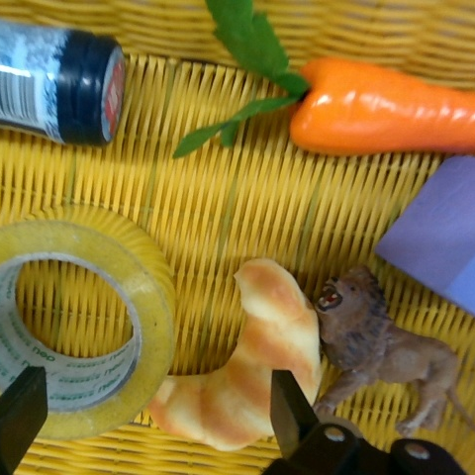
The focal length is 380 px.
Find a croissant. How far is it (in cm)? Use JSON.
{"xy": [249, 366], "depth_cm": 20.2}
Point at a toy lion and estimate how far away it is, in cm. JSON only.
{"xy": [388, 356], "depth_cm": 19.5}
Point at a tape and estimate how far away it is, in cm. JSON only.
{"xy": [51, 327], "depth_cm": 23.2}
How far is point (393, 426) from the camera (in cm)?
23.3
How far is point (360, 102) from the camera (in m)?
0.16
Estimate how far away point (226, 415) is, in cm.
20.3
